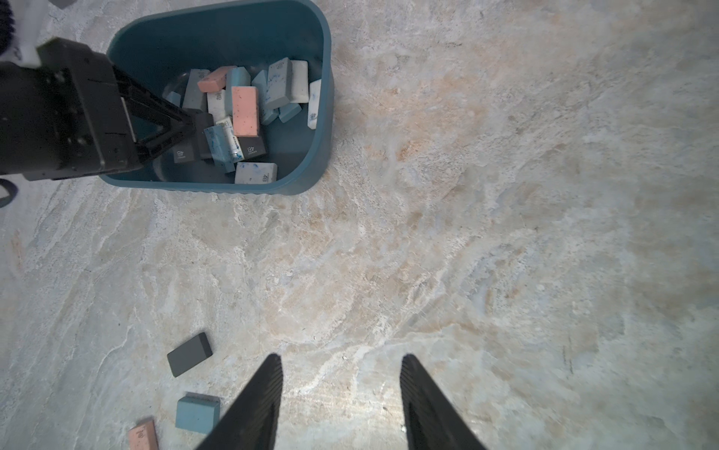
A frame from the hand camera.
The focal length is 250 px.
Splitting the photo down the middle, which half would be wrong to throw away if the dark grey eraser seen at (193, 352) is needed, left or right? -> Left.
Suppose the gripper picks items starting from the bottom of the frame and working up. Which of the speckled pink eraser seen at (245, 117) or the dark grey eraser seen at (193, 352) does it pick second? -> The speckled pink eraser.
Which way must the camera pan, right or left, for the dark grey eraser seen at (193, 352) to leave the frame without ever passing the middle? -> Right.
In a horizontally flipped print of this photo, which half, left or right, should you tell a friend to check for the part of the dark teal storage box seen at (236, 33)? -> Right.
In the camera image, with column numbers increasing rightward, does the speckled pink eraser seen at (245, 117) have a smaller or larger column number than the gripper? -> Smaller.
